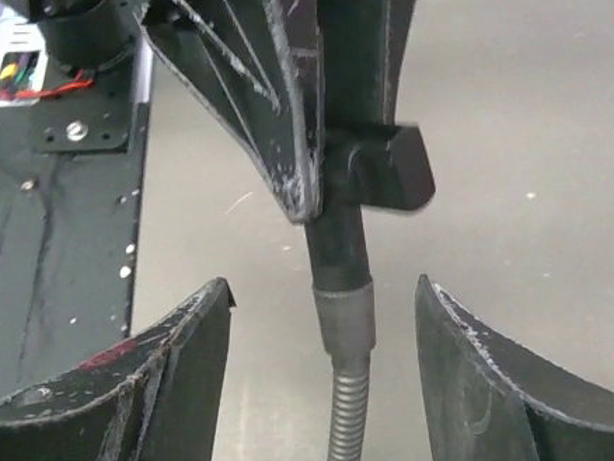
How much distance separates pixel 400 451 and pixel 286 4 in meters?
0.273

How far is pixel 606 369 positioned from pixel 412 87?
0.255 meters

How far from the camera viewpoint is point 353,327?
0.596 ft

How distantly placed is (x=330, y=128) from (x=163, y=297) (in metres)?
0.236

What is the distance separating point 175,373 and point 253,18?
0.319ft

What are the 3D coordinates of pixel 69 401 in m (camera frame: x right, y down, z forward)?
(-0.032, 0.023, 0.075)

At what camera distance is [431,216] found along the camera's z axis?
393 millimetres

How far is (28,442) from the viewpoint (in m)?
0.051

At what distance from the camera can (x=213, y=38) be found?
162 millimetres

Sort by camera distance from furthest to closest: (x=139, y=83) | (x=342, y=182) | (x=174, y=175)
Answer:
(x=139, y=83) → (x=174, y=175) → (x=342, y=182)

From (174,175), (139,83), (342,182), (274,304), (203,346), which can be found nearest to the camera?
(203,346)

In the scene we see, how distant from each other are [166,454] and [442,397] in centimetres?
5.7

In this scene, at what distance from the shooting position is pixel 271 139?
16.4 centimetres

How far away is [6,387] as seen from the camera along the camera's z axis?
33.9 cm

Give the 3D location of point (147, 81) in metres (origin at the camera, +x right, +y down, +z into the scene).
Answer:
(-0.128, -0.121, 0.450)

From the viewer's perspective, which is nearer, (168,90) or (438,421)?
(438,421)

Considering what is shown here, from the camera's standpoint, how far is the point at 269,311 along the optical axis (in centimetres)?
36.3

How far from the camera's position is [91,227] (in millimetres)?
390

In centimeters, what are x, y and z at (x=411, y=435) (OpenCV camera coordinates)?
(6.3, 12.3, 32.8)

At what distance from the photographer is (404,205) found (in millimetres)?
150

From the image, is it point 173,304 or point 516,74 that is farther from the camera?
point 516,74

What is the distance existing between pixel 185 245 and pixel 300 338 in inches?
4.07

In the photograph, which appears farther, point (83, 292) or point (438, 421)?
point (83, 292)
